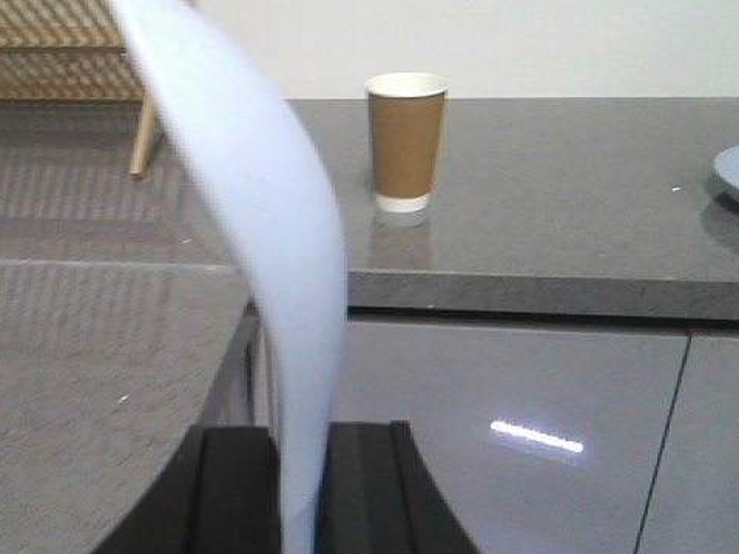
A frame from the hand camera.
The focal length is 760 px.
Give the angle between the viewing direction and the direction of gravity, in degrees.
Around 61°.
